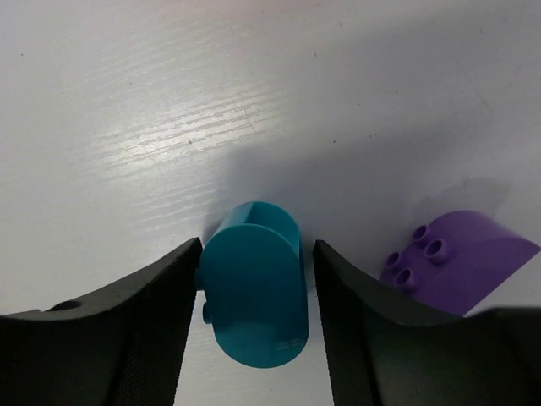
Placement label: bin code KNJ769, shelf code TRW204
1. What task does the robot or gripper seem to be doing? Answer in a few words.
Grasping a toy block
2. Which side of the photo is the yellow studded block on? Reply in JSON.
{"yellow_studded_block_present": false, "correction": "The block with visible round studs is purple, not yellow", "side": "right"}
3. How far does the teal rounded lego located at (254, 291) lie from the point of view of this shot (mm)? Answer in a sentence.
The teal rounded lego located at (254, 291) appears at a camera distance of 116 mm.
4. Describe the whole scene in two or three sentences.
Two dark gripper fingers are on either side of a teal, rounded toy block on a pale, shiny surface. A purple block with round studs lies to the right, partly behind the right finger. Light reflects off the surface on the left, and soft shadows fall around the blocks.
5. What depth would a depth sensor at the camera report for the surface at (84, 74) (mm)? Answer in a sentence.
Looking through the camera, the surface at (84, 74) is about 139 mm away.
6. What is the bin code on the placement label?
The bin code is KNJ769.
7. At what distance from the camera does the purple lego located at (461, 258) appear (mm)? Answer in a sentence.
In camera coordinates, the purple lego located at (461, 258) has a depth of 111 mm.
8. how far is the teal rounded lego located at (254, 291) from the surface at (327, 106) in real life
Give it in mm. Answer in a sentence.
Measured in 3D, the distance from the surface at (327, 106) to the teal rounded lego located at (254, 291) is 77 mm.
